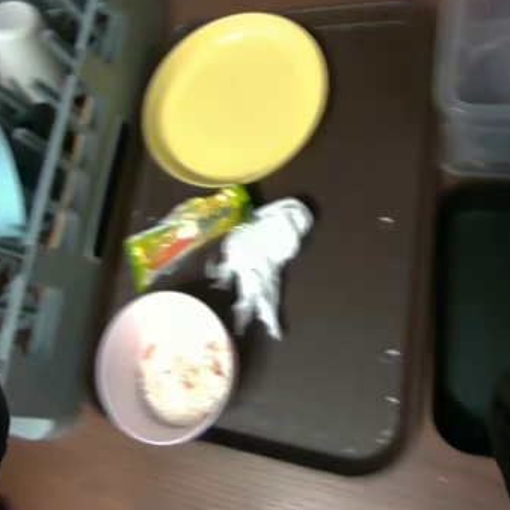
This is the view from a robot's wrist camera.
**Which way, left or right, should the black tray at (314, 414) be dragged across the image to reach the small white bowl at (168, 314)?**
Left.

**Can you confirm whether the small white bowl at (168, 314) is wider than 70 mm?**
Yes.

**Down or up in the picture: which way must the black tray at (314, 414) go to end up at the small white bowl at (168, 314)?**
Up.

